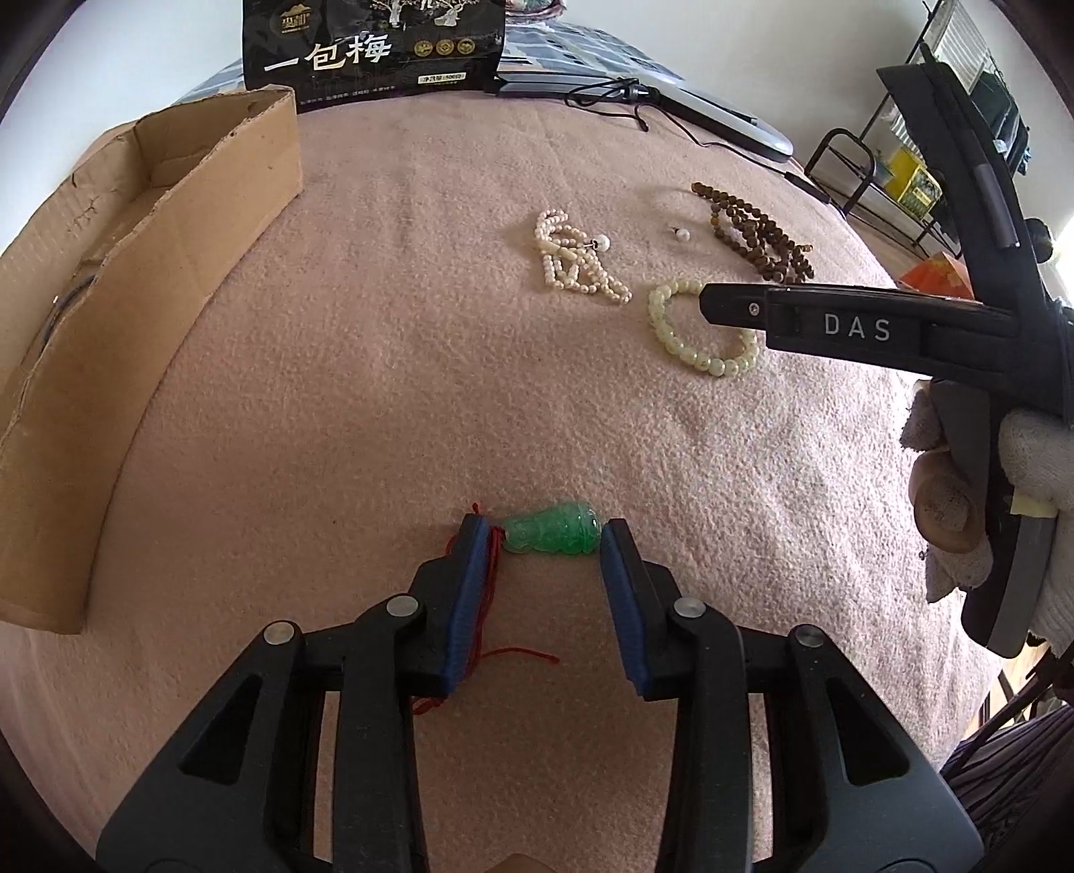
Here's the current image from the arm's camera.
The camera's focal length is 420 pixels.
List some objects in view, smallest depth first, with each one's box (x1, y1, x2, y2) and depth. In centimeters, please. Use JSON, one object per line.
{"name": "white pearl necklace", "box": [648, 279, 759, 377], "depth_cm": 16.9}
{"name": "white pearl necklace", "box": [534, 210, 632, 305], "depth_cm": 18.4}
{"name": "brown bead bracelet", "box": [691, 182, 815, 283], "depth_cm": 21.9}

